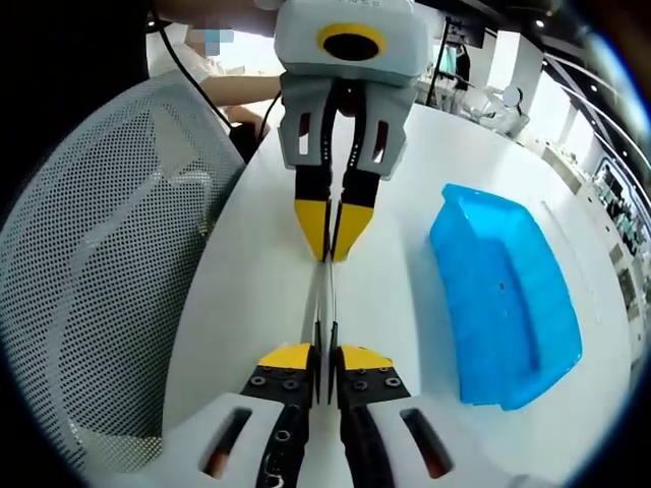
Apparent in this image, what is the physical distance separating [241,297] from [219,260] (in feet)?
0.13

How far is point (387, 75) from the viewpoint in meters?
0.08

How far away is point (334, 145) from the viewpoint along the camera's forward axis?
0.918 feet

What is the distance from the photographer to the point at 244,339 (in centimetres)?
12.2

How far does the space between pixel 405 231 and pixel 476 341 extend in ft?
0.38

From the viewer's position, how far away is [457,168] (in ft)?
0.92

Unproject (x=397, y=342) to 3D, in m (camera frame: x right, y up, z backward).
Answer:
(0.045, -0.061, -0.127)

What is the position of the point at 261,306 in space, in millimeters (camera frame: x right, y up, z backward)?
(-45, -39, -137)

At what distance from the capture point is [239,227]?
17.9cm

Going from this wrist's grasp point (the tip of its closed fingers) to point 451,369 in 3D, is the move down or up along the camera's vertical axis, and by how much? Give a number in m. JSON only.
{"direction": "down", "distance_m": 0.022}

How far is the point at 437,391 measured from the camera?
4.13 inches

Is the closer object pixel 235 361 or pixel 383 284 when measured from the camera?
pixel 235 361

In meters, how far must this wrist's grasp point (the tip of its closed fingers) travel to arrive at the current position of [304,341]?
0.02

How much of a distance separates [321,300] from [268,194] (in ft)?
0.41

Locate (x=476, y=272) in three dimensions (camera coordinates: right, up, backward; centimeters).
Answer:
(9.4, -1.5, -11.3)

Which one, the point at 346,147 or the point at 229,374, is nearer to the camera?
the point at 229,374

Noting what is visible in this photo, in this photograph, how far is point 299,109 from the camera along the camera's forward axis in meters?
0.11

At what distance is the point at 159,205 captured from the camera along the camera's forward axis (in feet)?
0.47

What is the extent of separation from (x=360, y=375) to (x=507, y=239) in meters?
0.22

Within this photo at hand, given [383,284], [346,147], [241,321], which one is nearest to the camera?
[241,321]

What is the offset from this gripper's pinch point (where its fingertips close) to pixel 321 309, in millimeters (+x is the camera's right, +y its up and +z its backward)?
(-8, 21, -14)

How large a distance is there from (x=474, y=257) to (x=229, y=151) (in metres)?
0.27

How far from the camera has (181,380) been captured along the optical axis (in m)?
0.10

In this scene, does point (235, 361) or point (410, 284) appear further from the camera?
point (410, 284)

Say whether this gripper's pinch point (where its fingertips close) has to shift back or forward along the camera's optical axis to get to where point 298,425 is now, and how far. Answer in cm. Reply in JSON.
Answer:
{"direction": "back", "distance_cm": 7.8}

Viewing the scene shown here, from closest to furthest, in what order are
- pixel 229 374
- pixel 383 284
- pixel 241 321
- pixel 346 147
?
pixel 229 374
pixel 241 321
pixel 383 284
pixel 346 147

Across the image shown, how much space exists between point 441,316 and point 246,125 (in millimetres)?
897
